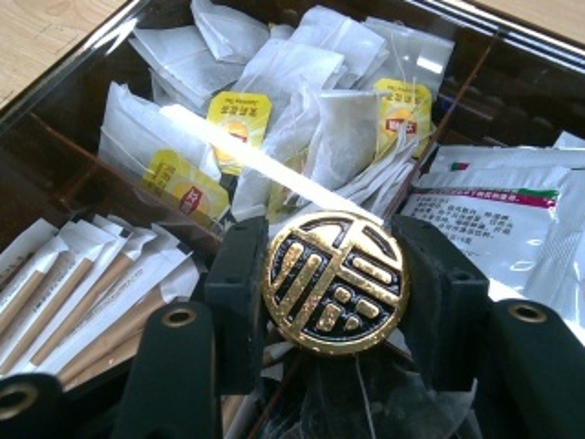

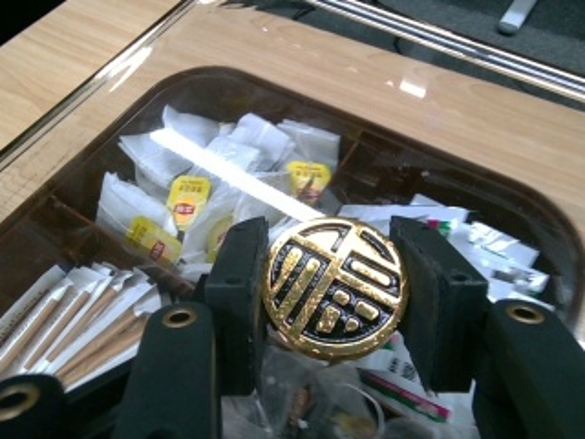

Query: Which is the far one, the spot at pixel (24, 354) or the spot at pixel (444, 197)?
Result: the spot at pixel (444, 197)
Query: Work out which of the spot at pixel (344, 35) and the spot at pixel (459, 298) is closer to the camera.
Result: the spot at pixel (459, 298)
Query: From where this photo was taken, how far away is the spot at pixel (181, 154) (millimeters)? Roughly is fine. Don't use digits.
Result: two hundred forty-two millimetres
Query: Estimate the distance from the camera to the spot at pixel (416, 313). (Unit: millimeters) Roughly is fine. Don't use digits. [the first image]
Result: seventy-nine millimetres
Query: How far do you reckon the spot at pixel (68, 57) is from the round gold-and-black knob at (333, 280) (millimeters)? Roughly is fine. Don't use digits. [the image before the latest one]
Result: one hundred thirty-two millimetres
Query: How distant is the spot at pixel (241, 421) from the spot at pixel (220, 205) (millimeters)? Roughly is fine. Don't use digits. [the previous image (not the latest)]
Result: seventy-one millimetres
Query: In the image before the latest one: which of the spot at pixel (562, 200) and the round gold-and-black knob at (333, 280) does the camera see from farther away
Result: the spot at pixel (562, 200)
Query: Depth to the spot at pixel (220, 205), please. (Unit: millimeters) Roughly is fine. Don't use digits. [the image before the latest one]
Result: one hundred forty-three millimetres
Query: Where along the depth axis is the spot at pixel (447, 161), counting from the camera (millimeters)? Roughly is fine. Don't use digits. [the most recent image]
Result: two hundred ten millimetres
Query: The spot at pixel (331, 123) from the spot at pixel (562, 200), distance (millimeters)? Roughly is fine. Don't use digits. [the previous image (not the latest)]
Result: eighty-one millimetres
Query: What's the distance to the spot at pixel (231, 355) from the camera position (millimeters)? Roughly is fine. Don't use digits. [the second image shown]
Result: seventy millimetres
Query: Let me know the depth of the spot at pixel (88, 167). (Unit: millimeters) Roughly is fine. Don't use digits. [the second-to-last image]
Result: one hundred forty-two millimetres
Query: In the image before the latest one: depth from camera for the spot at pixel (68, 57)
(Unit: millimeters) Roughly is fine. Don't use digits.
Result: one hundred forty-four millimetres
